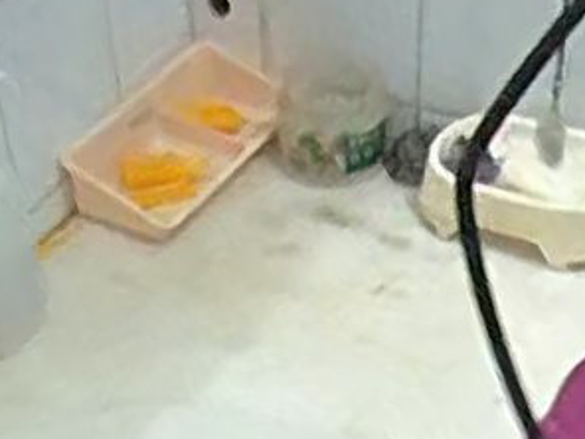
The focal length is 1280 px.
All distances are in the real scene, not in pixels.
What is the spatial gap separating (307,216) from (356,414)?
24.9 cm

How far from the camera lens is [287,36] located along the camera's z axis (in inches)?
47.40

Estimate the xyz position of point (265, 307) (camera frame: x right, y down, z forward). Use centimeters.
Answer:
(-2.0, 6.7, 97.6)

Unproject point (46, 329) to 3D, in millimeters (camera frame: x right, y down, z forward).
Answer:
(-186, 83, 953)

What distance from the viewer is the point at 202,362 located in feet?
3.020

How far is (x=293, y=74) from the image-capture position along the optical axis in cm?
119.1

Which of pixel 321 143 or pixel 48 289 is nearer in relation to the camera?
pixel 48 289

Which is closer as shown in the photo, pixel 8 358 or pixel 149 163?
pixel 8 358

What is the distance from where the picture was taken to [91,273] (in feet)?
3.234

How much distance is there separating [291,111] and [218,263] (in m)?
0.173

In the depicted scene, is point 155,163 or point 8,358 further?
point 155,163

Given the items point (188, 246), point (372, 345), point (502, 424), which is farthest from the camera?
point (188, 246)

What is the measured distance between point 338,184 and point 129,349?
0.878 ft

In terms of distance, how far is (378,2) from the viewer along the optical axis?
125.8cm

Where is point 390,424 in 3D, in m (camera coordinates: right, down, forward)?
(0.066, 0.138, 0.862)

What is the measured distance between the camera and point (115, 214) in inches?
40.90

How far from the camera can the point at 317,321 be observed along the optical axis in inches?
37.61

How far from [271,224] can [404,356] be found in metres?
0.206

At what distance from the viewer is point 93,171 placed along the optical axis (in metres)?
1.055

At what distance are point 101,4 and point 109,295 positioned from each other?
31.2 centimetres

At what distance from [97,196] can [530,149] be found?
1.145 feet

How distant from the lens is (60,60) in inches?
44.96

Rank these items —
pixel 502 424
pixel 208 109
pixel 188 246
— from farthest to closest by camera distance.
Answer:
pixel 208 109
pixel 188 246
pixel 502 424
